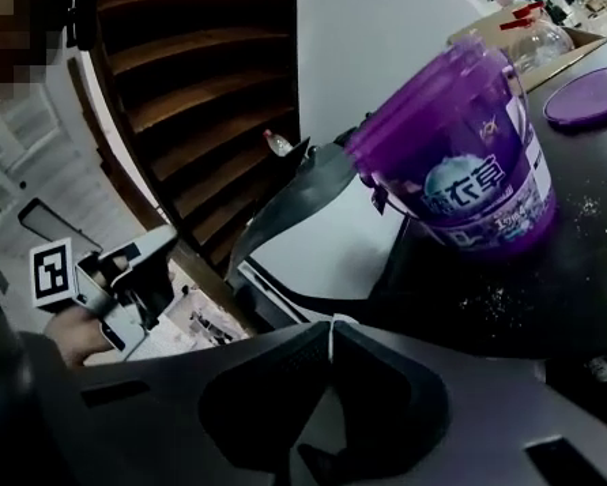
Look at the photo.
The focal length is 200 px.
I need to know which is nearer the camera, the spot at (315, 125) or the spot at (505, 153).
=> the spot at (505, 153)
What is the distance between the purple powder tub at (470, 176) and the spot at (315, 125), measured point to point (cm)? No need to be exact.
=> 172 cm
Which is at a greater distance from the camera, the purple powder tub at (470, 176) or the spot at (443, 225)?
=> the spot at (443, 225)
